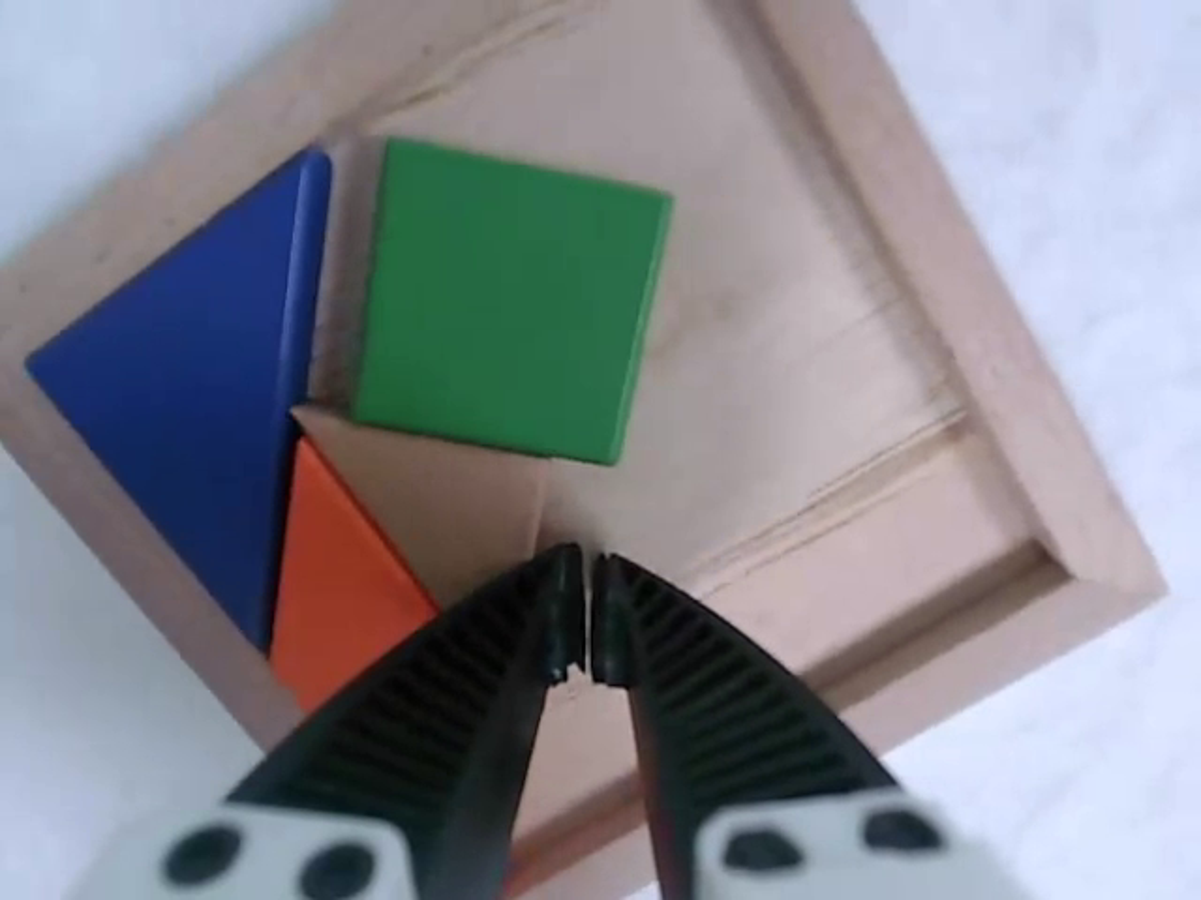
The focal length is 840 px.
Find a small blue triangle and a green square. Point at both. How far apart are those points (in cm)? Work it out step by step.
Small blue triangle: pixel (177, 379), depth ≈ 10.9 cm
Green square: pixel (515, 270), depth ≈ 10.6 cm
Difference in the image plane ≈ 4.6 cm
Depth difference = 10.9 − 10.6 = 0.3 cm
Total distance = √(difference in the image plane² + depth difference²) = √(4.6² + 0.3²) = 4.6 cm
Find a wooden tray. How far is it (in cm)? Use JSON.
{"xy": [860, 467], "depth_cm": 11.9}
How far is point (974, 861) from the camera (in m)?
0.072
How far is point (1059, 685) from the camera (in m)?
0.129
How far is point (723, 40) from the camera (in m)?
0.104
